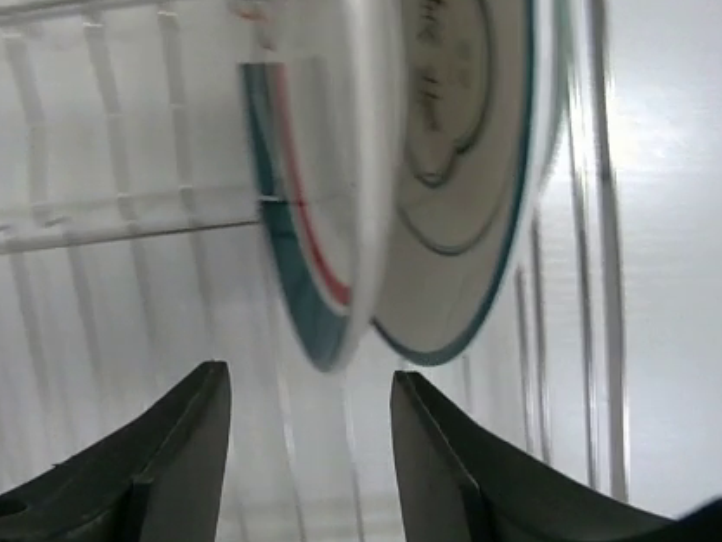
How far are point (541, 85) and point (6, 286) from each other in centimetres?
30.5

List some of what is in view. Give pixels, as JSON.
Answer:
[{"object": "banded plate", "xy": [300, 174]}]

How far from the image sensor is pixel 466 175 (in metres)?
0.206

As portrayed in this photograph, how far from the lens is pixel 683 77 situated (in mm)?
331

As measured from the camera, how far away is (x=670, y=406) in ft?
1.182

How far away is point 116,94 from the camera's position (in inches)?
12.92

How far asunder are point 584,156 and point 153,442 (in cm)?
29.0

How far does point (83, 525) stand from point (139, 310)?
0.984 ft

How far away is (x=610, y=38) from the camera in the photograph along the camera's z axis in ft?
1.076

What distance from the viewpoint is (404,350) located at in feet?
0.748

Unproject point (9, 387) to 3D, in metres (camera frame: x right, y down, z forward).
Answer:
(-0.190, 0.063, 0.354)

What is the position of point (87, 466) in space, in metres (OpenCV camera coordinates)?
(-0.036, 0.026, 0.087)

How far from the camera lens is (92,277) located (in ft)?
1.129

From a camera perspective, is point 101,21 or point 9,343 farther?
point 9,343

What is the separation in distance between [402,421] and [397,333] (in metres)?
0.111

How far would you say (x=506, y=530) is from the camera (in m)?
0.064

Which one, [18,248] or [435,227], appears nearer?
[435,227]

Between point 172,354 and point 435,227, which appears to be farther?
point 172,354
